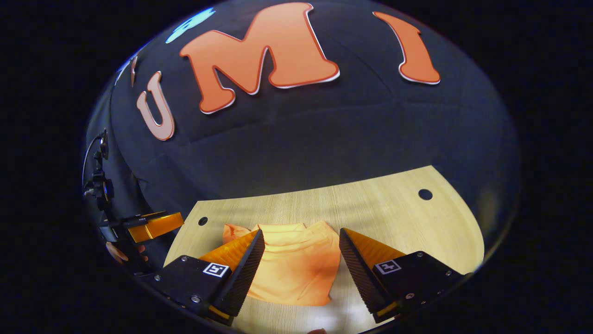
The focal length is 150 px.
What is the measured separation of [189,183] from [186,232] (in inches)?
9.94

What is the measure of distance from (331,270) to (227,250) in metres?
0.272

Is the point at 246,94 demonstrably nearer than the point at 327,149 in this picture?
Yes

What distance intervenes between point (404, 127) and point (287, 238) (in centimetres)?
46.7

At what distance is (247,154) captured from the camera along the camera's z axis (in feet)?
1.370

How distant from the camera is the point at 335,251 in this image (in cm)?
29.8

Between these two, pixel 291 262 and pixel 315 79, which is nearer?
pixel 315 79

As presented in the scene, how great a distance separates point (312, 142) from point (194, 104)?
348 millimetres

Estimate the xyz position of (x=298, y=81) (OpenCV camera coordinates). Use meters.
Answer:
(0.001, -0.207, 0.256)

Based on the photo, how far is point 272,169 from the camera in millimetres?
461

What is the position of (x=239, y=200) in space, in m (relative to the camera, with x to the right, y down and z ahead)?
(-0.241, 0.140, 0.575)

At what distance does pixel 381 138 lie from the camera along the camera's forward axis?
1.155ft

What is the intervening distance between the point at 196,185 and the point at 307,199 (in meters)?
0.498

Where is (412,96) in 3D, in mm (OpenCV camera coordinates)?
(284, -209, 239)

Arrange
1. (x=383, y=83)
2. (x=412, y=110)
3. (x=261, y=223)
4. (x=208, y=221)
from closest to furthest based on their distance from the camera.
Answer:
(x=383, y=83) → (x=412, y=110) → (x=261, y=223) → (x=208, y=221)

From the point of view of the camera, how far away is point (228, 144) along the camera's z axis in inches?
15.43

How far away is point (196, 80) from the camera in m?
0.237

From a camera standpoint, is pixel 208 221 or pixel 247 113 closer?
pixel 247 113

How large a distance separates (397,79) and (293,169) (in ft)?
1.349

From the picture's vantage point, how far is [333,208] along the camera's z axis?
0.427m

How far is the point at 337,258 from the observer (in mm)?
281

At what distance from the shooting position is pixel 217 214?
52.4 cm

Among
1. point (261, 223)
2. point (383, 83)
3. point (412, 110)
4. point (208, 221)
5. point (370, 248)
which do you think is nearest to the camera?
point (370, 248)
